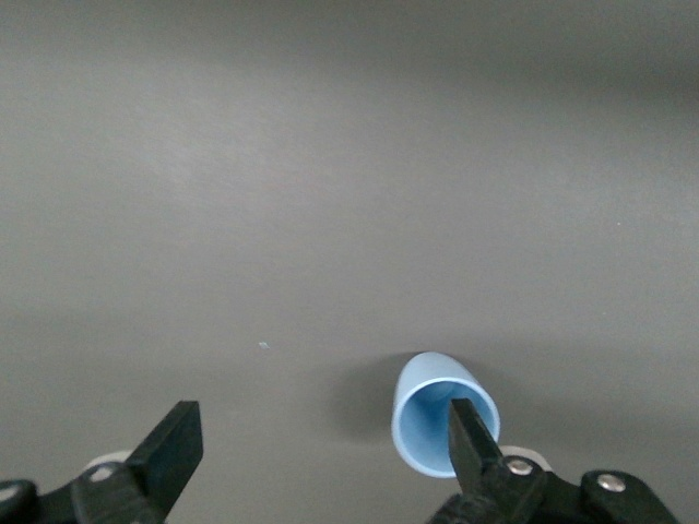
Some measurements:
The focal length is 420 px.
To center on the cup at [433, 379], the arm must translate right.
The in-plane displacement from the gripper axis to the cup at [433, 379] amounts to 2.8 inches right and 1.5 inches down.
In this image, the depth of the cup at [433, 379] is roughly 12.8 inches.
